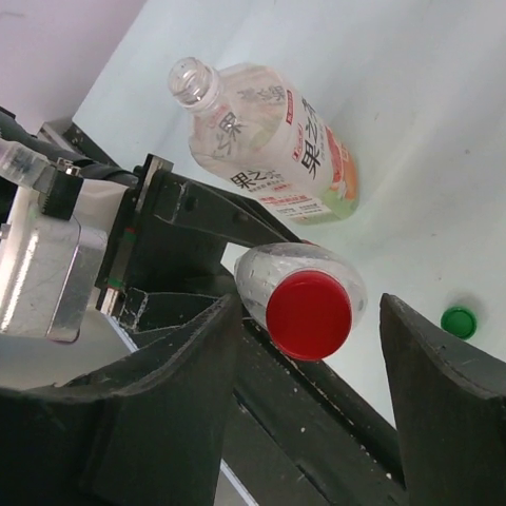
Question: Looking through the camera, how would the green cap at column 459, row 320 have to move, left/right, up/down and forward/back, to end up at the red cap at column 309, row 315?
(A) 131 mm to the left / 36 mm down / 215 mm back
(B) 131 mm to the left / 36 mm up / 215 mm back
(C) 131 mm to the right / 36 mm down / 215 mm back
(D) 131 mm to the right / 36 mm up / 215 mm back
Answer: B

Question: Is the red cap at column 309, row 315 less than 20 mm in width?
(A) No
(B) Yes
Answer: A

